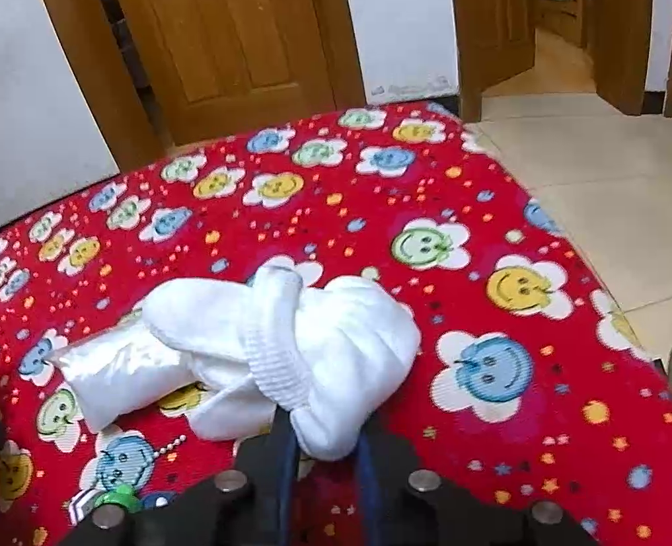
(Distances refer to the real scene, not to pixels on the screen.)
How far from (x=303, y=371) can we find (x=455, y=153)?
0.20 m

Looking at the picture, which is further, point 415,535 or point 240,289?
point 240,289

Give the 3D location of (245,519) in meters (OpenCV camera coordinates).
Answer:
(-0.018, 0.048, 0.068)

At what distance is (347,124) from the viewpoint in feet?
0.99

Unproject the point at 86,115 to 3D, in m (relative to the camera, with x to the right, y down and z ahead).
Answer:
(-0.919, -0.608, 1.225)

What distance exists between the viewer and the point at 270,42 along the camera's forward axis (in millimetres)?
1387

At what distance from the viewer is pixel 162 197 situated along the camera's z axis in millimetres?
274

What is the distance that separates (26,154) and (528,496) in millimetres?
1853

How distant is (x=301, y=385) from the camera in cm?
10.6

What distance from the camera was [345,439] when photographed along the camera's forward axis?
10.1cm

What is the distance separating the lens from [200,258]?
0.21 metres

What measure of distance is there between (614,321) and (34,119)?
5.777 ft

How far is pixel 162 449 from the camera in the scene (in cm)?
13.3

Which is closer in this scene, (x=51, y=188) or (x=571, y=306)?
(x=571, y=306)

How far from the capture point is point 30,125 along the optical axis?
1.19m

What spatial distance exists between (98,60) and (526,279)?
1.58 metres

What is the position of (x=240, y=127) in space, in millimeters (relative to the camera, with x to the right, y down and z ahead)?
(-408, -637, 1659)

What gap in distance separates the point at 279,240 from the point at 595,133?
164.7 cm

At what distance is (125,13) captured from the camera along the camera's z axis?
1.28m

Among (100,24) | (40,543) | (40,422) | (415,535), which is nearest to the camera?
(415,535)

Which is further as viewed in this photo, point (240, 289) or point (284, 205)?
point (284, 205)

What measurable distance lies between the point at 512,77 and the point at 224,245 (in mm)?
2118

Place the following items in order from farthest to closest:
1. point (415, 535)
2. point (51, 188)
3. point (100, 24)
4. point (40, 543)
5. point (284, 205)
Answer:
point (51, 188) → point (100, 24) → point (284, 205) → point (40, 543) → point (415, 535)
